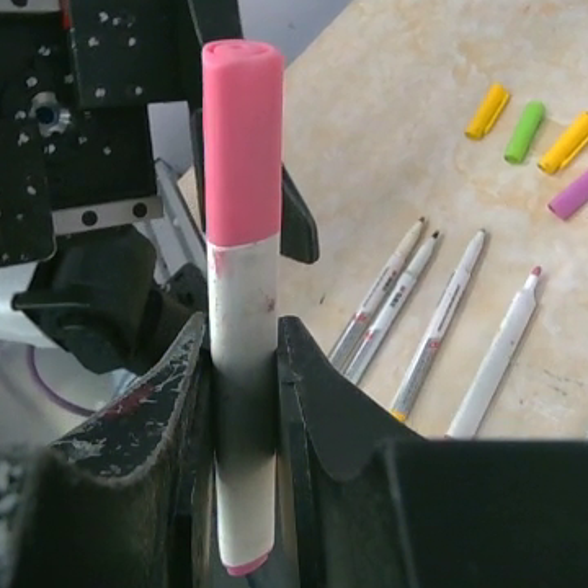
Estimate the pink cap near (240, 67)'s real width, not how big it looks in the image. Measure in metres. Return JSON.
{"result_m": 0.012}
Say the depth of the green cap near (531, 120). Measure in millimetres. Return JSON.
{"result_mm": 404}
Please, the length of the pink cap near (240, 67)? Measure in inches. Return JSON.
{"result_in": 1.2}
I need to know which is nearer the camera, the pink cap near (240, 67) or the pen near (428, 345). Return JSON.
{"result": "pink cap"}
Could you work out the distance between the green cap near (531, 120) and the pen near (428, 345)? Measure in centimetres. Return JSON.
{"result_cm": 16.1}
